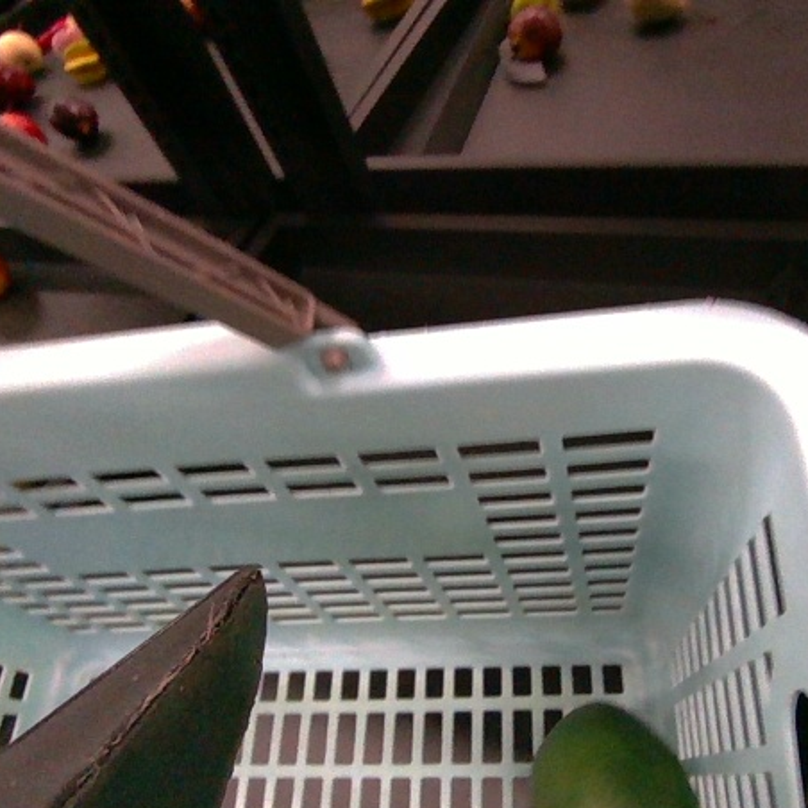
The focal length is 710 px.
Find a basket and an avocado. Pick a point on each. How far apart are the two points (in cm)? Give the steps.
Basket: at (465, 383), depth ≈ 17.9 cm
Avocado: at (615, 787), depth ≈ 26.6 cm
Offset in the image plane ≈ 15.4 cm
Depth offset = 26.6 - 17.9 = 8.7 cm
Straight-line distance = sqrt(offset in the image plane^2 + depth offset^2) = sqrt(15.4^2 + 8.7^2) = 17.7 cm
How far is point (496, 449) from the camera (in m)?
0.21
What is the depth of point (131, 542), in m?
0.26
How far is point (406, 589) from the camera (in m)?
0.30
